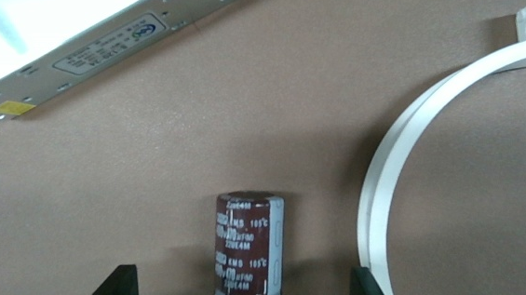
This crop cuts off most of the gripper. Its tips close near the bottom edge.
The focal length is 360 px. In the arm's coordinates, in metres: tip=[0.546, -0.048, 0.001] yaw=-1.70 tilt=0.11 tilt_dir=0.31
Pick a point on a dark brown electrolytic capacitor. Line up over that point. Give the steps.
Dark brown electrolytic capacitor: at (248, 251)
Going straight down, the gripper lands at: (243, 286)
Offset right in the image ≈ 0.004 m
Offset up in the image ≈ 0.021 m
Image right, in the arm's axes = (cos(yaw), sin(yaw)) = (cos(-1.70), sin(-1.70)) = (-0.129, -0.992)
Image up, in the arm's axes = (-sin(yaw), cos(yaw)) = (0.992, -0.129)
Move = offset right × image right + offset up × image up = 0.004 × (-0.129, -0.992) + 0.021 × (0.992, -0.129) = (0.020, -0.007) m
Target = tip + move = (0.546, -0.048) + (0.020, -0.007) = (0.566, -0.055) m
Distance to move = √(0.020² + (-0.007)²) = 0.021 m
Lined up before the move (within 0.02 m)? 0.021 ≥ 0.02, so no
